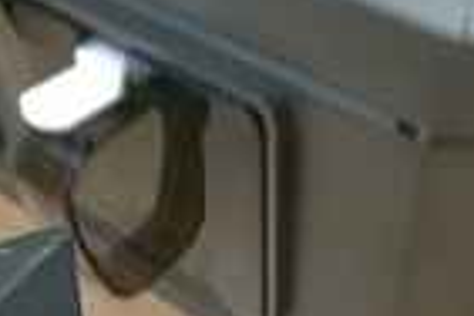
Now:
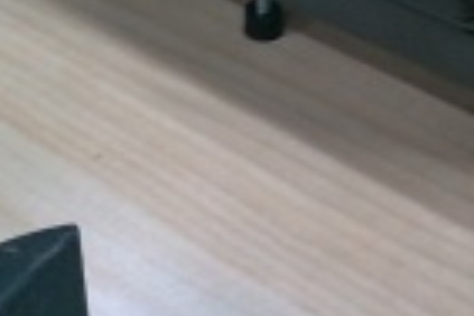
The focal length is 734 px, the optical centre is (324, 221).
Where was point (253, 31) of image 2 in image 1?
hidden
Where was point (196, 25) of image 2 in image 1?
hidden
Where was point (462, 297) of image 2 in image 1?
out of view
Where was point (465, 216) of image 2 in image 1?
out of view
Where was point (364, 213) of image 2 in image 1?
out of view
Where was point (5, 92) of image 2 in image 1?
out of view
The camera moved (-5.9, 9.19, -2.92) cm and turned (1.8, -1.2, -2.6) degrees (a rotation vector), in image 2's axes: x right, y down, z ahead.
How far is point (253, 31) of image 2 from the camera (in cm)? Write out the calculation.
Same point in image 1: hidden, so can't triangulate
Depth: about 28.5 cm
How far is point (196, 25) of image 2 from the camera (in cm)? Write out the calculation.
Same point in image 1: hidden, so can't triangulate
Depth: about 29.3 cm
